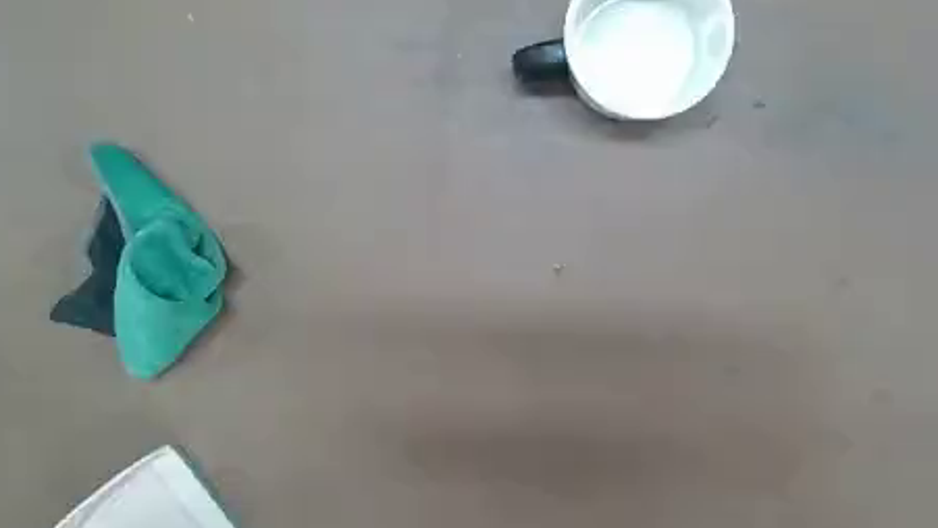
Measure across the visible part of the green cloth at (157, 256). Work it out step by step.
Physical size ≈ 6.5 cm
Edges: (120, 261), (221, 248)
Size in the image = √((221 − 120)² + (261 − 248)²) = 102 px
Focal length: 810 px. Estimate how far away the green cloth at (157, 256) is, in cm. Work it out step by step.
Depth = focal length × physical size ÷ size in the image = 810 × 6.5 ÷ 102 = 51.6 cm
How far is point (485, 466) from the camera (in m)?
0.593
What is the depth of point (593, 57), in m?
0.516
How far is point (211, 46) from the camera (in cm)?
53.5
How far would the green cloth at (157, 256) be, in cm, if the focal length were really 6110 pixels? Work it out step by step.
Depth = focal length × physical size ÷ size in the image = 6110 × 6.5 ÷ 102 = 389.4 cm
